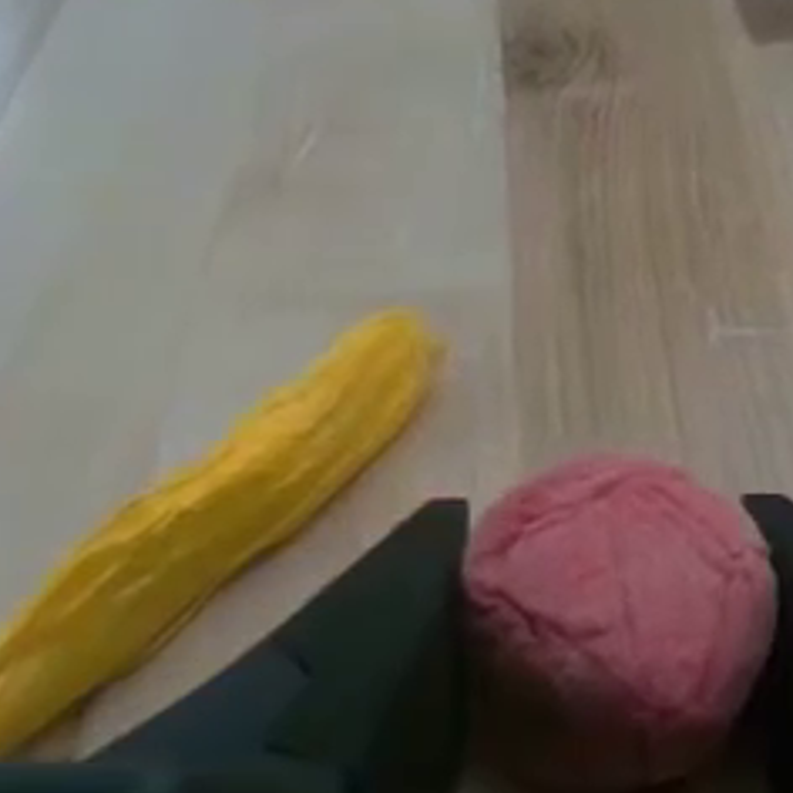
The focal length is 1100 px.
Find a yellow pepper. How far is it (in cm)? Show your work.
Location: (179, 542)
Edges: (129, 501), (211, 599)
Size in pixels = sqrt((211 - 129)**2 + (599 - 501)**2) = 128 px
True size ~ 1.2 cm
Depth = focal length * true size / size in pixels = 1100 * 1.2 / 128 = 10.3 cm
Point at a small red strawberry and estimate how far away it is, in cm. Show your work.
Location: (619, 619)
Edges: (603, 458), (643, 788)
Size in pixels = sqrt((643 - 603)**2 + (788 - 458)**2) = 332 px
True size ~ 2.7 cm
Depth = focal length * true size / size in pixels = 1100 * 2.7 / 332 = 8.9 cm
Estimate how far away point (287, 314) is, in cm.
14.0
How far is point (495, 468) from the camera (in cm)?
11.9
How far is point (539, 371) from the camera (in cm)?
12.9
